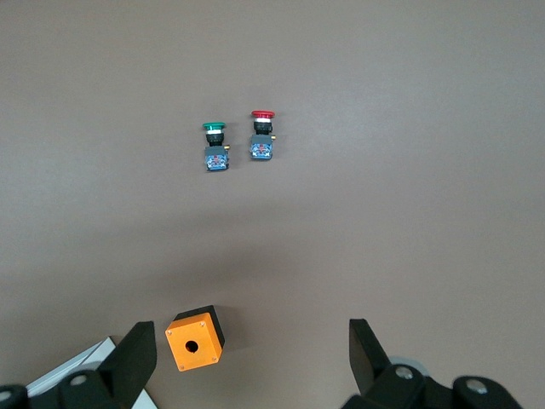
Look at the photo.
Query: Quick one: lateral offset from the jaws to the orange box at (196, 338)?
Result: left 11.7 centimeters
Query: I'd like to know the vertical offset, gripper frame, from my fingers' line to the orange box at (196, 338).
Result: down 20.6 centimeters
Query: Along the approach direction, how far is the orange box at (196, 338) past the fingertips?
Result: about 36.5 centimeters
